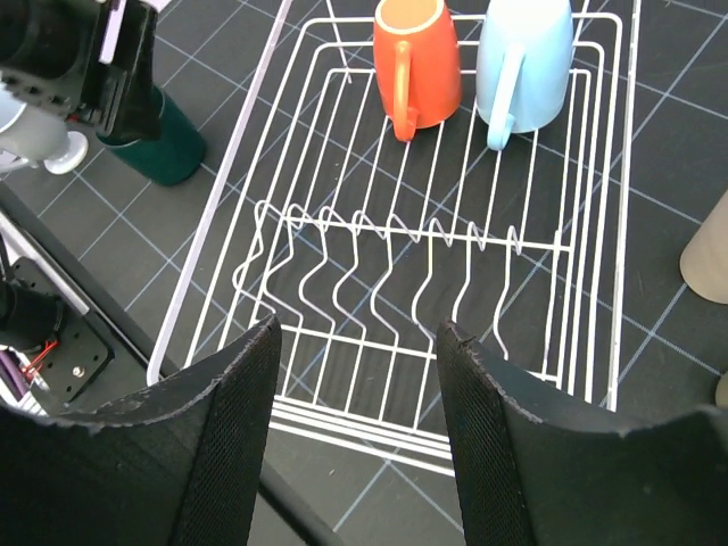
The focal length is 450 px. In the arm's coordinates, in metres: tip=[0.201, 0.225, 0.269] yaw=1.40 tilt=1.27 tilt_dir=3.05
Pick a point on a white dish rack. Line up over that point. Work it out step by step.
White dish rack: pixel (353, 346)
Where the gripper would land: (434, 405)
Offset right in the image ~ -0.072 m
Offset up in the image ~ 0.054 m
Image right, in the arm's axes = (cos(yaw), sin(yaw)) = (cos(1.40), sin(1.40)) = (0.170, 0.985)
Image up, in the arm's axes = (-sin(yaw), cos(yaw)) = (-0.985, 0.170)
Move = offset right * image right + offset up * image up = -0.072 * (0.170, 0.985) + 0.054 * (-0.985, 0.170) = (-0.065, -0.062) m
Target = tip + move = (0.201, 0.225) + (-0.065, -0.062) = (0.136, 0.163) m
Length of the move = sqrt((-0.065)**2 + (-0.062)**2) = 0.090 m
Lined up before moving (within 0.02 m)? 0.090 >= 0.02, so no
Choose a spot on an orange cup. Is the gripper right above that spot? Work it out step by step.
Orange cup: pixel (415, 39)
Where the gripper would land: (434, 405)
Offset right in the image ~ 0.011 m (measured in the arm's xy plane; from this camera angle, the point appears left of the landing spot)
Offset up in the image ~ 0.276 m
Image right, in the arm's axes = (cos(yaw), sin(yaw)) = (cos(1.40), sin(1.40)) = (0.170, 0.985)
Image up, in the arm's axes = (-sin(yaw), cos(yaw)) = (-0.985, 0.170)
Move = offset right * image right + offset up * image up = 0.011 * (0.170, 0.985) + 0.276 * (-0.985, 0.170) = (-0.270, 0.058) m
Target = tip + move = (0.201, 0.225) + (-0.270, 0.058) = (-0.069, 0.283) m
Length of the move = sqrt((-0.270)**2 + 0.058**2) = 0.276 m
Lined up (within 0.02 m)? 0.276 >= 0.02, so no
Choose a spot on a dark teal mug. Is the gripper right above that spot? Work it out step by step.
Dark teal mug: pixel (167, 159)
Where the gripper would land: (434, 405)
Offset right in the image ~ -0.276 m
Offset up in the image ~ 0.260 m
Image right, in the arm's axes = (cos(yaw), sin(yaw)) = (cos(1.40), sin(1.40)) = (0.170, 0.985)
Image up, in the arm's axes = (-sin(yaw), cos(yaw)) = (-0.985, 0.170)
Move = offset right * image right + offset up * image up = -0.276 * (0.170, 0.985) + 0.260 * (-0.985, 0.170) = (-0.303, -0.228) m
Target = tip + move = (0.201, 0.225) + (-0.303, -0.228) = (-0.102, -0.003) m
Length of the move = sqrt((-0.303)**2 + (-0.228)**2) = 0.379 m
Lined up (within 0.02 m)? 0.379 >= 0.02, so no
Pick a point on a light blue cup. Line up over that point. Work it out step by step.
Light blue cup: pixel (527, 36)
Where the gripper would land: (434, 405)
Offset right in the image ~ 0.095 m
Offset up in the image ~ 0.253 m
Image right, in the arm's axes = (cos(yaw), sin(yaw)) = (cos(1.40), sin(1.40)) = (0.170, 0.985)
Image up, in the arm's axes = (-sin(yaw), cos(yaw)) = (-0.985, 0.170)
Move = offset right * image right + offset up * image up = 0.095 * (0.170, 0.985) + 0.253 * (-0.985, 0.170) = (-0.233, 0.137) m
Target = tip + move = (0.201, 0.225) + (-0.233, 0.137) = (-0.032, 0.362) m
Length of the move = sqrt((-0.233)**2 + 0.137**2) = 0.270 m
Lined up before moving (within 0.02 m)? 0.270 >= 0.02, so no
